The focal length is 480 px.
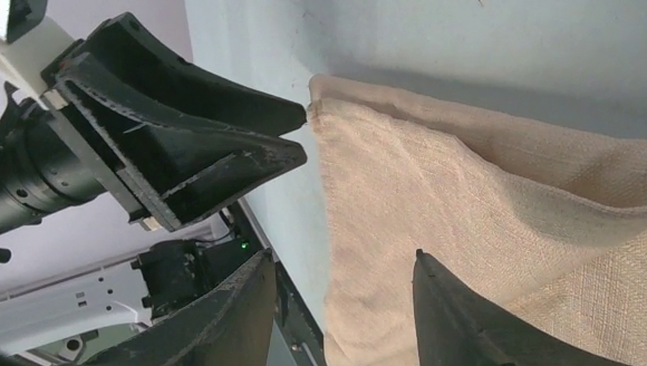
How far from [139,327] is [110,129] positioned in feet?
1.281

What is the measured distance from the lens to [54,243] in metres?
0.857

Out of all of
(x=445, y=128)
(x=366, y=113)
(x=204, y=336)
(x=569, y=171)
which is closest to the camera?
(x=204, y=336)

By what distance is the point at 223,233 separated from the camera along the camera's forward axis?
0.676 meters

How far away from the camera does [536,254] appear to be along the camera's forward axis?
0.167m

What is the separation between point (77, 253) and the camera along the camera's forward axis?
890 mm

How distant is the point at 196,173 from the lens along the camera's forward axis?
0.265 m

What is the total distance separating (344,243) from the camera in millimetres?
316

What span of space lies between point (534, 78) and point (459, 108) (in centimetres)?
3.7

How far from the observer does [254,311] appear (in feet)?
0.360

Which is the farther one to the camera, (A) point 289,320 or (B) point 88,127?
(A) point 289,320

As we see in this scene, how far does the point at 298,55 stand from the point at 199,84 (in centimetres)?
8.4

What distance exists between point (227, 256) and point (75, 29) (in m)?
0.372

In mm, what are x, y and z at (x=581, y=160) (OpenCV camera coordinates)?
(79, -7, 142)

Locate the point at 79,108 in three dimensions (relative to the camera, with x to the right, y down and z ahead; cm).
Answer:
(-11.4, -3.5, 23.3)

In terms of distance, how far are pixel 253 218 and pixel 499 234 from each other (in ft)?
1.543

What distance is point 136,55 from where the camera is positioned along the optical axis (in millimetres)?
279

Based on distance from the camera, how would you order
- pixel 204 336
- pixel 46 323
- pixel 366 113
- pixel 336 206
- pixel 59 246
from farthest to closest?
pixel 59 246 → pixel 46 323 → pixel 336 206 → pixel 366 113 → pixel 204 336

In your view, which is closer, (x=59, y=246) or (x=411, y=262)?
(x=411, y=262)

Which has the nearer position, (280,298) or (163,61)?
(163,61)

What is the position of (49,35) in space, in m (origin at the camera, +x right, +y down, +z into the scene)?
(-0.139, -0.075, 0.254)

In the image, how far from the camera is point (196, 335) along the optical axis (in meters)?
0.082

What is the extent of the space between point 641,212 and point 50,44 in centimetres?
26.9
